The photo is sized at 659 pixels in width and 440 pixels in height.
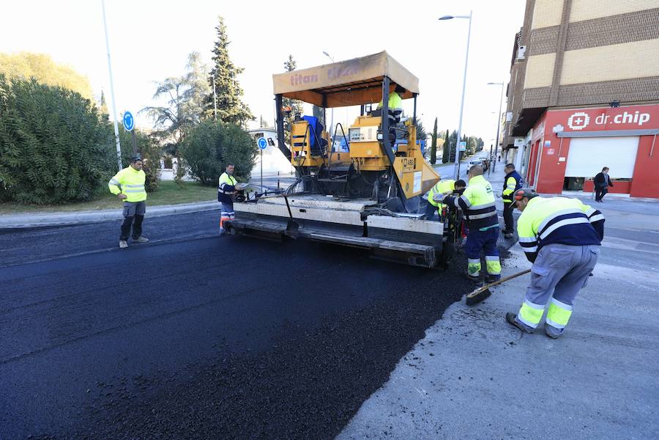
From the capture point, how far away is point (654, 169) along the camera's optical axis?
1351cm

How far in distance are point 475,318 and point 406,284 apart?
3.30ft

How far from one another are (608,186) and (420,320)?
15.1 m

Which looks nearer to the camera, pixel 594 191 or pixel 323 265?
pixel 323 265

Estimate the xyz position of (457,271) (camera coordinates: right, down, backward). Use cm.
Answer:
(182, 74, -473)

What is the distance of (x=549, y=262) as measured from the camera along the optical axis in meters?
2.95

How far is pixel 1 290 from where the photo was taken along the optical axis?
395 cm

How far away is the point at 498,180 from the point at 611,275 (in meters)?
20.1

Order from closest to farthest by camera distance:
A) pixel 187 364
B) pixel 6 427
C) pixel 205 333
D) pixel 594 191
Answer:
pixel 6 427 < pixel 187 364 < pixel 205 333 < pixel 594 191

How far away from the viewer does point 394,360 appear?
105 inches

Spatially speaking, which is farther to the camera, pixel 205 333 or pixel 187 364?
pixel 205 333

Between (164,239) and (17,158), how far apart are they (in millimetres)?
6712

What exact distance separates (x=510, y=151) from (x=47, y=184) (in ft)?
184

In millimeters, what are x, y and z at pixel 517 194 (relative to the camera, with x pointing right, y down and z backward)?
(1894, -255, -3350)

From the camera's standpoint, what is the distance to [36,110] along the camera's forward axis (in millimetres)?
9523

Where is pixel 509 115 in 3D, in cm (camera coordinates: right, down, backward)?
(1685, -978, -3114)

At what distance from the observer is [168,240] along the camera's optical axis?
6.45m

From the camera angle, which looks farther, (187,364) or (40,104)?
(40,104)

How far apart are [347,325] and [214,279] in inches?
81.3

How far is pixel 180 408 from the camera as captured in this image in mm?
2139

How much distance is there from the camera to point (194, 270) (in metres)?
4.74

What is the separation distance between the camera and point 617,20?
13.1m

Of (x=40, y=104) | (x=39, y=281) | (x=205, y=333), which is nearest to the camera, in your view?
(x=205, y=333)
